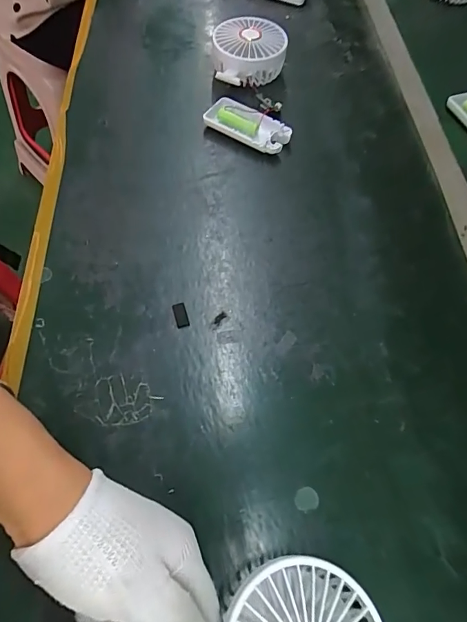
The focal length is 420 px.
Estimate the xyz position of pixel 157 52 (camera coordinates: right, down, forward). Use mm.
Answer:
(-103, -352, 542)

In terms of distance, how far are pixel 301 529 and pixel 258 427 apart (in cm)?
7.1

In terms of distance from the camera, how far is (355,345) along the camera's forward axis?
1.150 feet

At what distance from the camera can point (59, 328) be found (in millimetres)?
347

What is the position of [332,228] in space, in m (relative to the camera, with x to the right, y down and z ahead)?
(0.096, -0.081, 0.406)

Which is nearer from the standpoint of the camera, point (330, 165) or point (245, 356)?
point (245, 356)

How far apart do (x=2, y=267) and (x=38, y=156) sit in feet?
1.79

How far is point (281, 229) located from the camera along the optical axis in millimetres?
404

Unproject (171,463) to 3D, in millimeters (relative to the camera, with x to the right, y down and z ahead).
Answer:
(-45, 108, 303)

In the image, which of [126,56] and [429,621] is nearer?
[429,621]

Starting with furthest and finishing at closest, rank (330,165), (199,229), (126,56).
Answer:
(126,56), (330,165), (199,229)

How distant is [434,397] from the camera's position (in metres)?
0.33

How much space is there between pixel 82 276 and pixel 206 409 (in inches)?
6.38

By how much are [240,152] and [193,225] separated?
0.369ft

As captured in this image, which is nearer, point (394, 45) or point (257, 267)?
point (257, 267)

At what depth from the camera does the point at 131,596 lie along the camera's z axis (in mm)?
204

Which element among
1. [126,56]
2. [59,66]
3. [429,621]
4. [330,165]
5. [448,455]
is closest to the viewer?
[429,621]

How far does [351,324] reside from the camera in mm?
360

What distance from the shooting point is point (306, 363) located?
1.127ft

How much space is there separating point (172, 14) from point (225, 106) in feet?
0.77

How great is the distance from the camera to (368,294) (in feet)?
1.23

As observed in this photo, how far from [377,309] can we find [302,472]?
0.15 metres

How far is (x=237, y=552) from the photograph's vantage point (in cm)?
28.2
